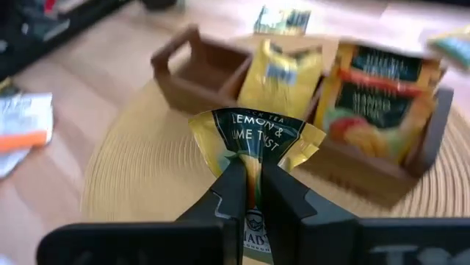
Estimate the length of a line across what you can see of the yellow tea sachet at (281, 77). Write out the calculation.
Actual size ≈ 5.8 cm
Edges: (248, 71), (316, 85)
Apparent size = sqrt((316 - 248)^2 + (85 - 71)^2) = 69 px
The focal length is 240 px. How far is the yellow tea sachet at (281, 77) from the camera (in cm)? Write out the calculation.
Depth = focal length * actual size / apparent size = 240 * 5.8 / 69 = 20.2 cm
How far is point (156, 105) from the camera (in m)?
0.293
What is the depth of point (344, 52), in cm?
17.8
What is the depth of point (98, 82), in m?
0.344
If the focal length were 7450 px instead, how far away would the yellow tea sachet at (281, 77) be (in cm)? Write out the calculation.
Depth = focal length * actual size / apparent size = 7450 * 5.8 / 69 = 626.2 cm
